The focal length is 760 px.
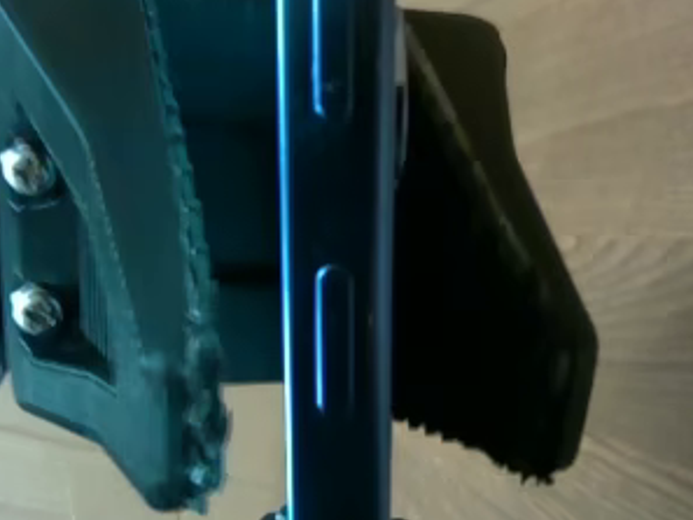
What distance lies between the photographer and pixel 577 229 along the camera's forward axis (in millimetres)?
521

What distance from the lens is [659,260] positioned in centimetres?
43.8

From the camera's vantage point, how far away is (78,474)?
0.914 meters

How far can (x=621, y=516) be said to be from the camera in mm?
406

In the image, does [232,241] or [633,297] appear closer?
[232,241]

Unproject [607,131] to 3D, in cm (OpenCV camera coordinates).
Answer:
(18.1, -8.9, 52.2)

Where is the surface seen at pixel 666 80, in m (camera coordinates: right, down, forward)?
(0.204, -0.114, 0.479)

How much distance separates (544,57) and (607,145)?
147 millimetres

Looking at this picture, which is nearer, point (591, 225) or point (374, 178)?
point (374, 178)

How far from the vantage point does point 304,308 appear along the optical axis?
2.25 inches

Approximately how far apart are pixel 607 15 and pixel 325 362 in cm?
57.2

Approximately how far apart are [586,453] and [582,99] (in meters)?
0.264

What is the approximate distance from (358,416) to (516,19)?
0.700 m

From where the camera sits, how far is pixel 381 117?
55 millimetres

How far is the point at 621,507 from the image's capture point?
1.338 ft

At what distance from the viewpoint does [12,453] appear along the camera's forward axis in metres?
0.900

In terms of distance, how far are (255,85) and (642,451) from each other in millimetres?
358

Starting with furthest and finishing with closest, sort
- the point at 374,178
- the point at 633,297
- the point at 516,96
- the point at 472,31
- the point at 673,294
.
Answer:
the point at 516,96, the point at 633,297, the point at 673,294, the point at 472,31, the point at 374,178

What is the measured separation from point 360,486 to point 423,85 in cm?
6.4

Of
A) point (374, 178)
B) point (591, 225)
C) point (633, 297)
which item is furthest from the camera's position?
point (591, 225)

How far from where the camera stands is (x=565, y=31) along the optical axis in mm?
612

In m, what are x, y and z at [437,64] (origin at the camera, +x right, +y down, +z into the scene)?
(0.013, -0.029, 0.112)

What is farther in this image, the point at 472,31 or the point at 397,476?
the point at 397,476
